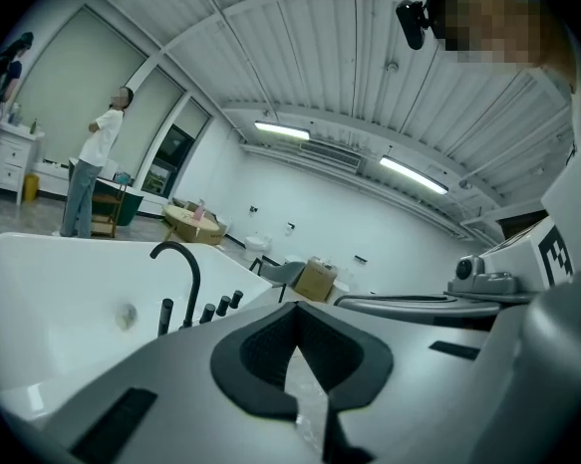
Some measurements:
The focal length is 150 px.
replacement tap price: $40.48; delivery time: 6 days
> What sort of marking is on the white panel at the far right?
a black and white square-patterned marker
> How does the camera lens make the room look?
tilted and curved, like a fisheye view
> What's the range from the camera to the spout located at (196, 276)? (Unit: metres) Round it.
approximately 0.4 m
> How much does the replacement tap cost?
$40.48
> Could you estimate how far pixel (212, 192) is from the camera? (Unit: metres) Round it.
approximately 3.6 m
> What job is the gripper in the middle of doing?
unclear; its jaws are over a white tub
